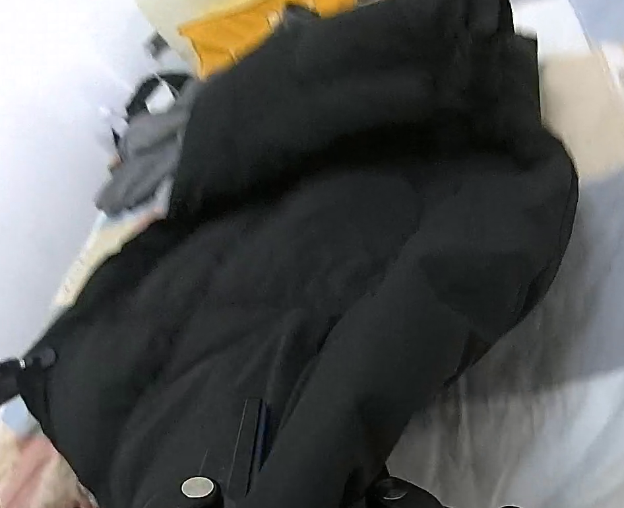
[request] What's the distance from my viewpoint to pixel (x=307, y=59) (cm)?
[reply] 35.2cm
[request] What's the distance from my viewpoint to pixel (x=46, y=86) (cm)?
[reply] 140.1cm
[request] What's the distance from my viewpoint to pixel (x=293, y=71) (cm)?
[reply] 36.4cm
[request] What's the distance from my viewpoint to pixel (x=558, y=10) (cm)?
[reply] 42.8cm
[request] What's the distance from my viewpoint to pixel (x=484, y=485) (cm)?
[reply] 17.6cm
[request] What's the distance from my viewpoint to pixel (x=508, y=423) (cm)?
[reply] 19.4cm
